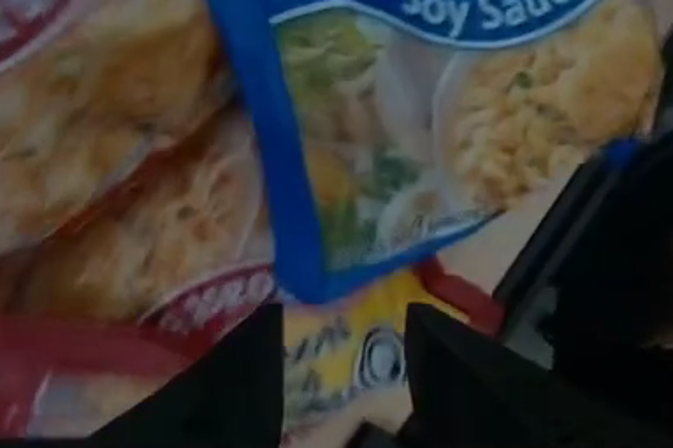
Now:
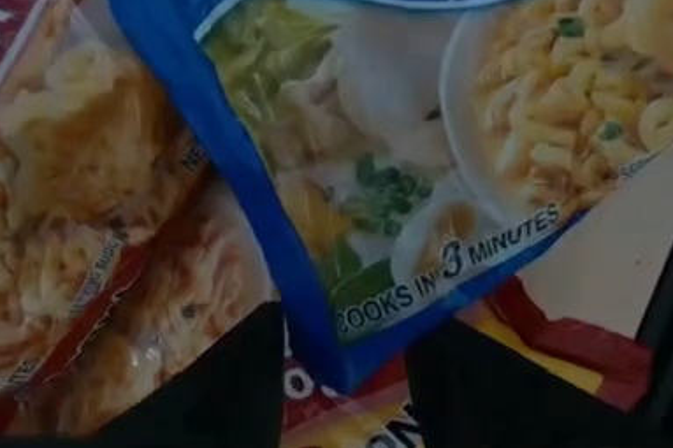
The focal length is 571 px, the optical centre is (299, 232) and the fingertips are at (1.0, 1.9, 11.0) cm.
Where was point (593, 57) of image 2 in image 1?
[532, 105]
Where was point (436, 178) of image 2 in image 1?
[422, 170]
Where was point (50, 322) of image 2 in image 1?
[73, 200]
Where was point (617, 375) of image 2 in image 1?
[479, 318]
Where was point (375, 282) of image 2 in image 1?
[364, 234]
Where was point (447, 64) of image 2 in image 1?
[441, 87]
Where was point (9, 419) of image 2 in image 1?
out of view
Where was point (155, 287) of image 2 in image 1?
[156, 186]
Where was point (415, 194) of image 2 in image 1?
[405, 178]
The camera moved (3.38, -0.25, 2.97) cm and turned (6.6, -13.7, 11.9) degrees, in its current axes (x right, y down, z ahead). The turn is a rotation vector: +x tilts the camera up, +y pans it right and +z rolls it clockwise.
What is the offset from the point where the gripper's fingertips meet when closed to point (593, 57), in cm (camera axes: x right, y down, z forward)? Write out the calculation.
Same point in image 1: (532, 105)
Lens distortion: small
With the camera's turn undone = (532, 105) rotated by (-6.6, 13.7, -11.9) degrees = (673, 95)
Disparity in x = 673 − 593 = 80 px
Pixels from centre = 673 − 299 = 374 px
Depth = (focal length × move right − pixels from centre × move ahead) / disparity = (571 × 3.38 − 374 × 2.97) / 80 = (1929.98 − 1110.78) / 80 = 819.2 / 80 = 10.2 cm
Right of the camera = (x − centre x) × depth / focal length = (593 − 299) × 10.2 / 571 = 5.3 cm
Down from the camera = (y − centre y) × depth / focal length = (57 − 232) × 10.2 / 571 = -3.1 cm
From the fingertips = (right, down, depth) − fingertips = (5.3, -3.1, 10.2) − (1.0, 1.9, 11.0) = (4.3, -5.0, -0.8) cm
Would closing now pinch that exact spot? no
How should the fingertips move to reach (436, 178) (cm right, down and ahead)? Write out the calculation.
Same point in image 1: (422, 170)
Lens distortion: small
With the camera's turn undone = (422, 170) rotated by (-6.6, 13.7, -11.9) degrees = (563, 193)
Disparity in x = 563 − 436 = 127 px
Pixels from centre = 563 − 299 = 264 px
Depth = (focal length × move right − pixels from centre × move ahead) / disparity = (571 × 3.38 − 264 × 2.97) / 127 = (1929.98 − 784.08) / 127 = 1145.9 / 127 = 9.0 cm
Right of the camera = (x − centre x) × depth / focal length = (436 − 299) × 9.0 / 571 = 2.2 cm
Down from the camera = (y − centre y) × depth / focal length = (178 − 232) × 9.0 / 571 = -0.9 cm
From the fingertips = (right, down, depth) − fingertips = (2.2, -0.9, 9.0) − (1.0, 1.9, 11.0) = (1.2, -2.8, -2.0) cm
Would closing now pinch that exact spot? no
